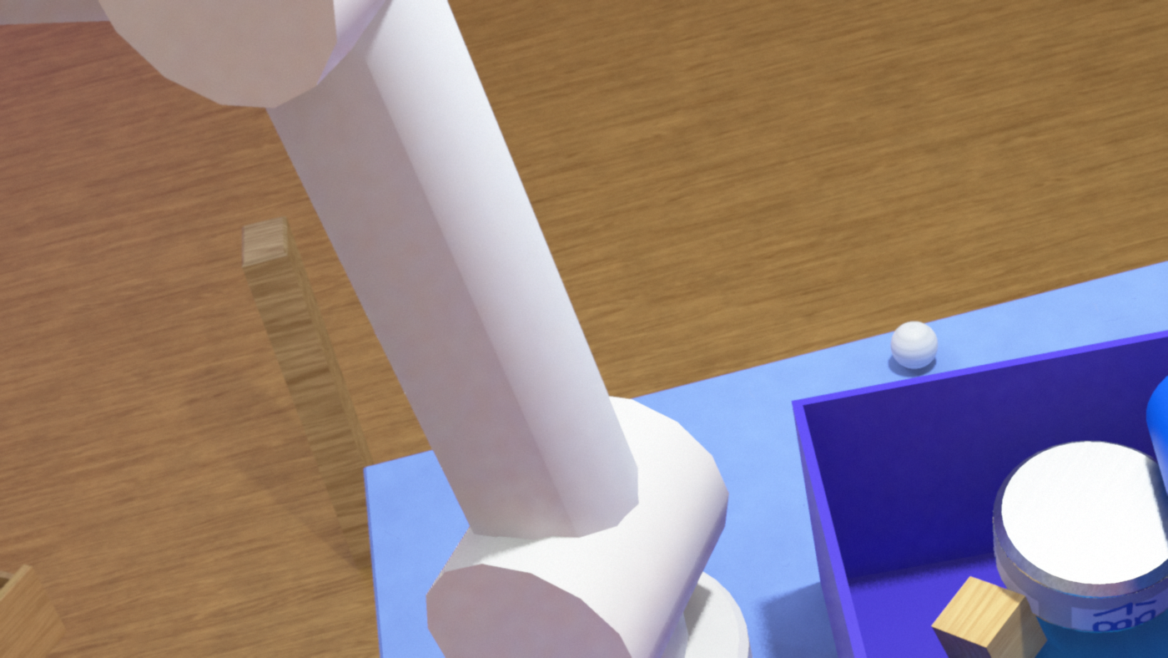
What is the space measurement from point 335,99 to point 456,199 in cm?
6.1

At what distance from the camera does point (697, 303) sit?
2.663 meters

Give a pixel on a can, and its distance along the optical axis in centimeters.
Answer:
[1085, 536], 75.0 centimeters

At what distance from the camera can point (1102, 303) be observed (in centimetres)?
100.8

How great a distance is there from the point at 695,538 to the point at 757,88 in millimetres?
2442

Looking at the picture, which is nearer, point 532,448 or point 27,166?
point 532,448

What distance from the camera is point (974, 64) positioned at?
3.062m

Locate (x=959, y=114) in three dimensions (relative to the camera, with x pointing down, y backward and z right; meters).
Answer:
(-0.362, -2.942, 0.634)

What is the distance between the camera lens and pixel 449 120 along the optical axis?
63.7 cm

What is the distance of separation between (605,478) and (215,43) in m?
0.249

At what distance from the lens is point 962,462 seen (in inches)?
32.69

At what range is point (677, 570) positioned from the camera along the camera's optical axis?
0.759m

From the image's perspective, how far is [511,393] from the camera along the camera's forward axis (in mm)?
690

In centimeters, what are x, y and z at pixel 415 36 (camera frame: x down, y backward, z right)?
(-10.4, -62.0, -6.0)

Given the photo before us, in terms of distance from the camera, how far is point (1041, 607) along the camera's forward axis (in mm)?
755

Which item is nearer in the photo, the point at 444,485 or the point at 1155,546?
the point at 1155,546

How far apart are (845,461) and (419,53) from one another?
31.8 centimetres

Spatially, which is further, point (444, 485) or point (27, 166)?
point (27, 166)
